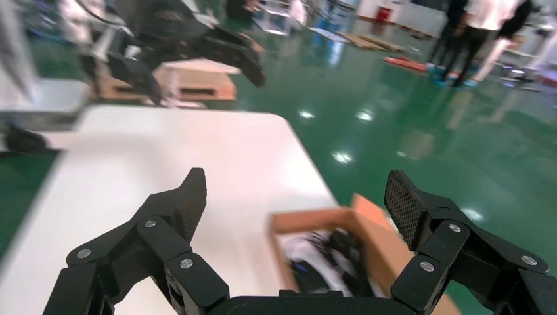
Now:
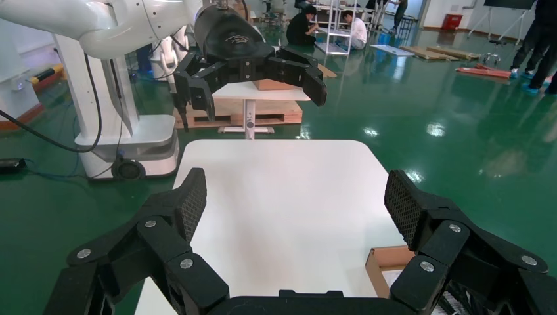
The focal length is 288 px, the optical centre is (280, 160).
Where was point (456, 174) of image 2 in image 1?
[376, 154]
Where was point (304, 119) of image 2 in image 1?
[238, 96]
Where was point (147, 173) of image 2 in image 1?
[48, 146]
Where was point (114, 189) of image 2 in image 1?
[8, 165]
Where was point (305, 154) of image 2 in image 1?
[221, 125]
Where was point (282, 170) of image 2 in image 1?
[195, 140]
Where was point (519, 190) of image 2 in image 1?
[425, 169]
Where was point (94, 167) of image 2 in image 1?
out of view
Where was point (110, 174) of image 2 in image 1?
[2, 148]
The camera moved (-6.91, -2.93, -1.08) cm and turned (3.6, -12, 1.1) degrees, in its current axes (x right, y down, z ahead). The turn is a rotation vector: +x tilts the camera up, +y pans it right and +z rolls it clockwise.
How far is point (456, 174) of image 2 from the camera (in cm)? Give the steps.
Same point in image 1: (376, 154)
Lens distortion: small
Without the rotation = (376, 154) rotated by (-3.6, 12, -1.1) degrees = (449, 170)
Disparity in x = 449 - 456 = -7 px, too small to triangulate
Depth by eye ≈ 218.6 cm
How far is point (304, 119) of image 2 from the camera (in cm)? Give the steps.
Same point in image 1: (238, 96)
Lens distortion: small
Without the rotation = (238, 96) rotated by (-3.6, 12, -1.1) degrees = (298, 116)
Disparity in x = 298 - 304 = -6 px, too small to triangulate
Depth by eye ≈ 288.4 cm
